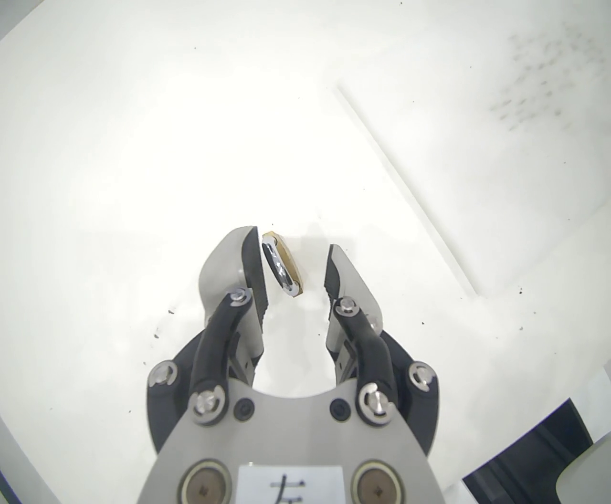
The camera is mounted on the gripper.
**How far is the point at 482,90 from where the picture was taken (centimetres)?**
16.7 centimetres

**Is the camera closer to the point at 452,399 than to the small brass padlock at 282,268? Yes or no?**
no

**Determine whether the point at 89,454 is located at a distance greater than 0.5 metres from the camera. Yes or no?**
no

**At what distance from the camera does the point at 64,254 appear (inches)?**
7.3 inches

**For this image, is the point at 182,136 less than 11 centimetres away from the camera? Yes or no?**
no

